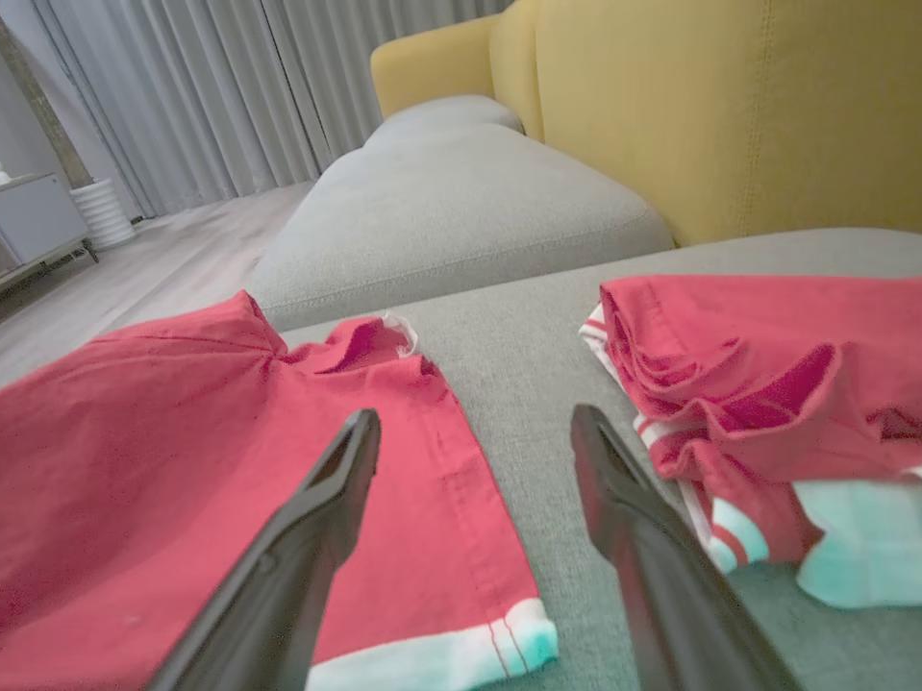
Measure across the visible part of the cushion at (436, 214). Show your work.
Actual size ≈ 48.7 cm
Endpoints: (267, 250), (608, 178)
Size in the image = √((608 − 267)² + (250 − 178)²) = 349 px
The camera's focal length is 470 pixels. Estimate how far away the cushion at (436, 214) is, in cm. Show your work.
Depth = focal length × actual size ÷ size in the image = 470 × 48.7 ÷ 349 = 65.6 cm
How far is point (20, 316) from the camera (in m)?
1.987
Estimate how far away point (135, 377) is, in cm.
19.9
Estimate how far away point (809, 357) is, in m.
0.124
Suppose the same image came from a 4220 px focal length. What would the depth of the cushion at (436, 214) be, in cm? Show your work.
Depth = focal length × actual size ÷ size in the image = 4220 × 48.7 ÷ 349 = 588.9 cm
